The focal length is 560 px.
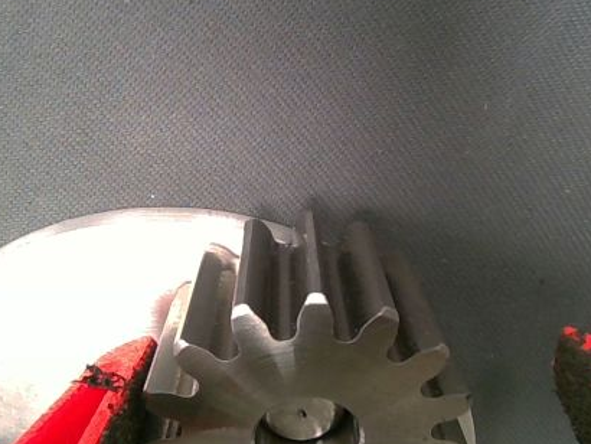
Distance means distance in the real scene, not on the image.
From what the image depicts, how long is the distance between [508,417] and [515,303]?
0.032m

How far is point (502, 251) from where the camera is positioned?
116mm

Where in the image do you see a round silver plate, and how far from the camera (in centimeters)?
(19, 310), 11.0 centimeters

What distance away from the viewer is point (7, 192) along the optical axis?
0.107m

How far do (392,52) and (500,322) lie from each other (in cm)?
6.4

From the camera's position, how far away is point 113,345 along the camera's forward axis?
11.2 cm

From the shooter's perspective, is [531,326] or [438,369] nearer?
[438,369]

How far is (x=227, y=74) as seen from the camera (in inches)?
3.93

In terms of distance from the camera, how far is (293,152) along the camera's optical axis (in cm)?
10.5

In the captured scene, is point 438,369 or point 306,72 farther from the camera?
point 306,72

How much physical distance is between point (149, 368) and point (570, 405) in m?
0.066

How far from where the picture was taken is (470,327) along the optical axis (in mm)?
122

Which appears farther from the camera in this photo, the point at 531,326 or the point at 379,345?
the point at 531,326

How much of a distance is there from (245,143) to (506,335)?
72 millimetres

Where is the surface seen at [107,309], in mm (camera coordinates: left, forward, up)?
(37, 110, -17)

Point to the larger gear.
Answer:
(307, 418)

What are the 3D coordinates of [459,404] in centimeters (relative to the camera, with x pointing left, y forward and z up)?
(-2.3, 7.9, -2.6)

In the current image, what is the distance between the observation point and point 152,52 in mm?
98

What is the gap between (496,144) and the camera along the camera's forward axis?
0.107m
